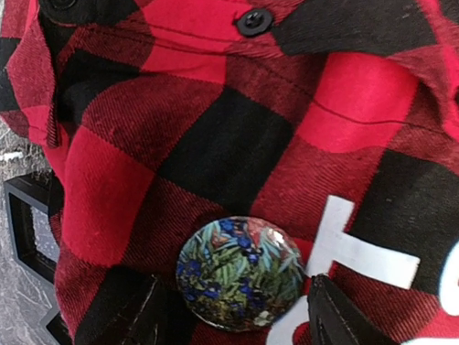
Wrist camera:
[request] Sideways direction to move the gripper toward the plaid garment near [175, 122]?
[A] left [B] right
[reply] [A]
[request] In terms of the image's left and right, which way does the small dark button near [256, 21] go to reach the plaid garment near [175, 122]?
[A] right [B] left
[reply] [B]
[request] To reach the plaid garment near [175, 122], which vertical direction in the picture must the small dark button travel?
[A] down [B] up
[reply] [A]
